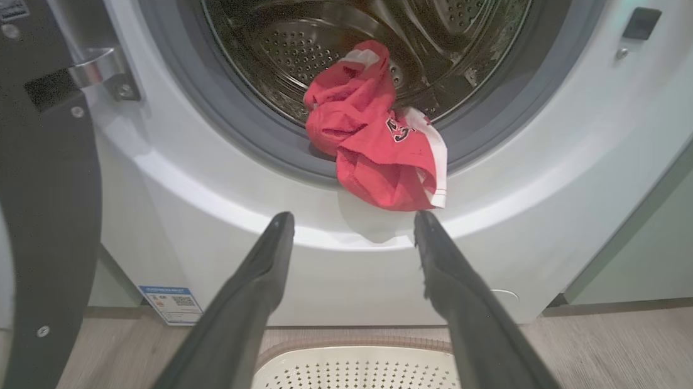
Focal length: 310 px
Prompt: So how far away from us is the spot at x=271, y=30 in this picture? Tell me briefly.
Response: 51.9 cm, roughly.

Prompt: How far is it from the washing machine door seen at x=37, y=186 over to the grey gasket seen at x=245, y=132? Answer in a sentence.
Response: They're about 14.4 cm apart.

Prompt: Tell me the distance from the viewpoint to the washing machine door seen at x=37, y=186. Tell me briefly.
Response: 19.2 cm or so.

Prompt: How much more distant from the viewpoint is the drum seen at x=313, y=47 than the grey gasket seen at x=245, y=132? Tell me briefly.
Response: 26.0 cm, approximately.

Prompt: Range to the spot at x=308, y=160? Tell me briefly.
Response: Roughly 30.9 cm from the viewpoint.

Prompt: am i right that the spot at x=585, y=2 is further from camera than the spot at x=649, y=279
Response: no

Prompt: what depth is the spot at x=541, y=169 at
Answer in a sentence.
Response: It's about 29.8 cm away.

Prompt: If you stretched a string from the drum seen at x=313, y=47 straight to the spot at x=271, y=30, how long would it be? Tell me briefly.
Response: Somewhere around 7.5 cm.

